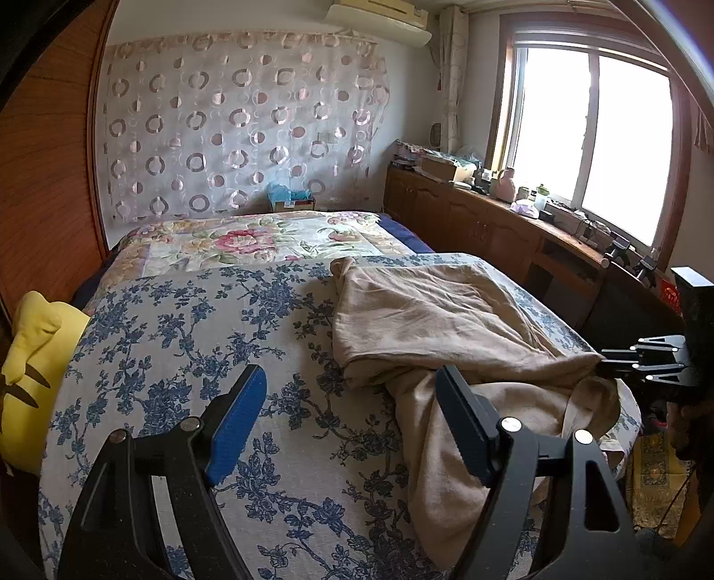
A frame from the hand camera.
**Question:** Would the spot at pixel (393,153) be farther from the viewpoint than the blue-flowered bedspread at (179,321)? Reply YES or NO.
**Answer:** YES

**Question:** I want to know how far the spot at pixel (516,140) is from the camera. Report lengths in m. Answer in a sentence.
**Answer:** Seen from the camera, the spot at pixel (516,140) lies at a depth of 1.52 m.

